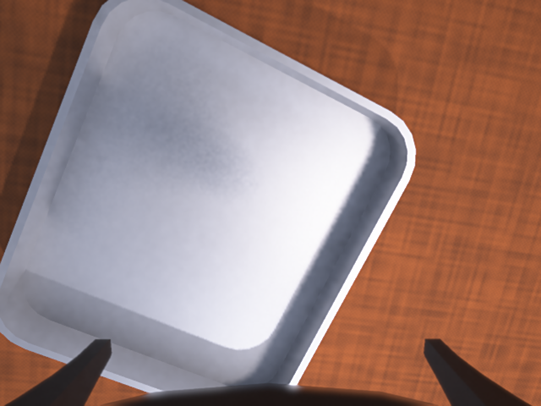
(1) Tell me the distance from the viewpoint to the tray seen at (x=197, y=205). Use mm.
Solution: The depth is 170 mm.
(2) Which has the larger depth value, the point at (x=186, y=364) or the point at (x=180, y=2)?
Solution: I'd go with the point at (x=186, y=364).
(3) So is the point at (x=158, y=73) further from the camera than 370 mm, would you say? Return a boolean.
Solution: false
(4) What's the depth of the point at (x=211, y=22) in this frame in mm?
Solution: Its depth is about 138 mm.
